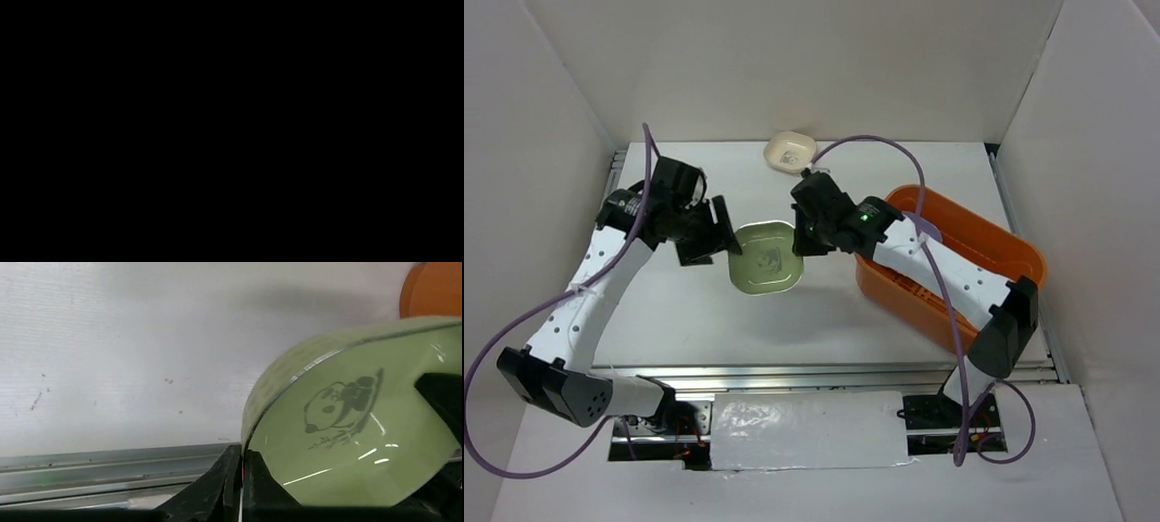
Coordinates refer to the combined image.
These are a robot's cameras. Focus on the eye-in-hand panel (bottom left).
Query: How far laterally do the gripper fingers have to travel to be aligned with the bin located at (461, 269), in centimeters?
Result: 21.0 centimeters right
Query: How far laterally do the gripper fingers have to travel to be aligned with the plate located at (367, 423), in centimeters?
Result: 7.6 centimeters right
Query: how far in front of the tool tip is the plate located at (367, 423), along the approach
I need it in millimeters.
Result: 50 millimeters
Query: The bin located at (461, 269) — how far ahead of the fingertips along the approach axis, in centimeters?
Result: 24.6 centimeters
